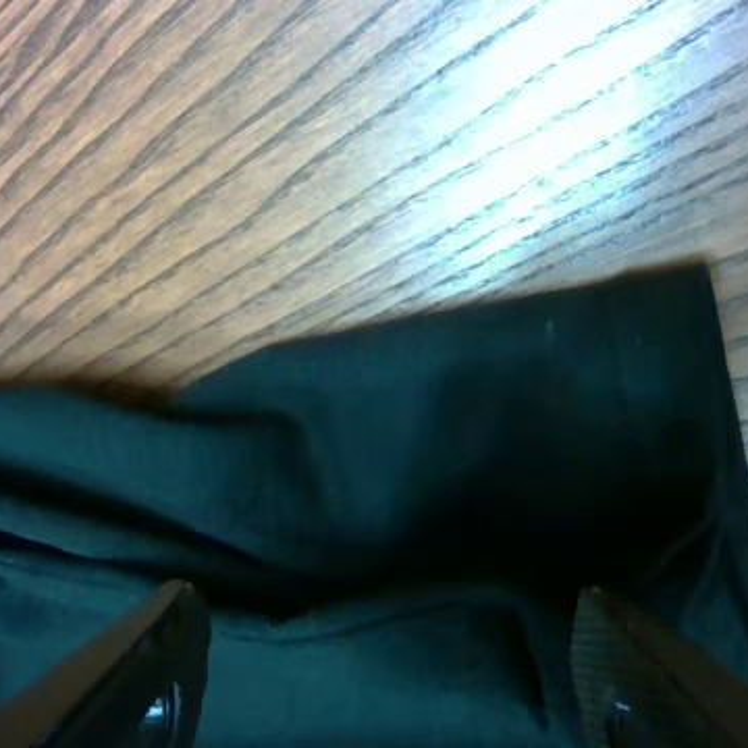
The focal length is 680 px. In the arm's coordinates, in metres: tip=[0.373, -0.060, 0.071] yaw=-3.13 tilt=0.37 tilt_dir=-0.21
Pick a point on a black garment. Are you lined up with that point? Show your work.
Black garment: pixel (433, 468)
Going straight down, the gripper lands at: (501, 414)
Gap right in the picture ≈ -0.016 m
Gap up in the picture ≈ -0.018 m
Picture right, in the arm's axes = (cos(yaw), sin(yaw)) = (cos(-3.13), sin(-3.13)) = (-1.000, -0.012)
Picture up, in the arm's axes = (-sin(yaw), cos(yaw)) = (0.012, -1.000)
Move = gap right × picture right + gap up × picture up = -0.016 × (-1.000, -0.012) + (-0.018) × (0.012, -1.000) = (0.016, 0.018) m
Target = tip + move = (0.373, -0.060) + (0.016, 0.018) = (0.389, -0.042) m
Distance to move = √(0.016² + 0.018²) = 0.024 m
Lined up (within 0.02 m)? 0.024 ≥ 0.02, so no
